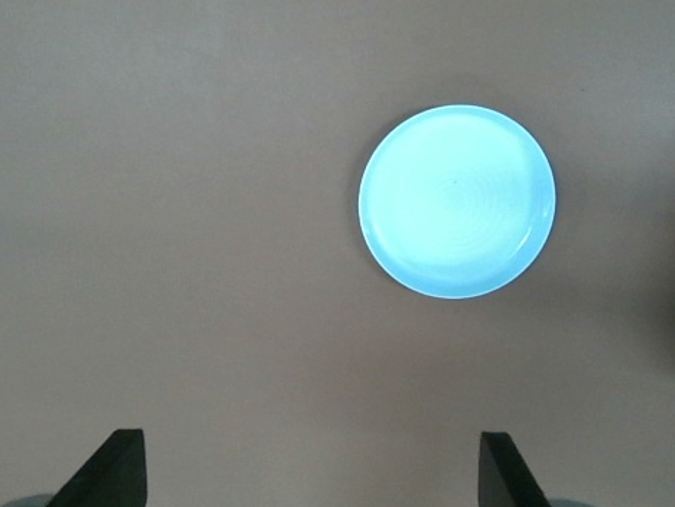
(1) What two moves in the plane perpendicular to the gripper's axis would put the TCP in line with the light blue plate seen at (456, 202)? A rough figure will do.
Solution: right by 0.12 m, then up by 0.07 m
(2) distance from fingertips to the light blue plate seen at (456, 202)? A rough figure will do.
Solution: 0.42 m
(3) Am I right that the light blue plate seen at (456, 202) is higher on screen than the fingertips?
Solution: yes
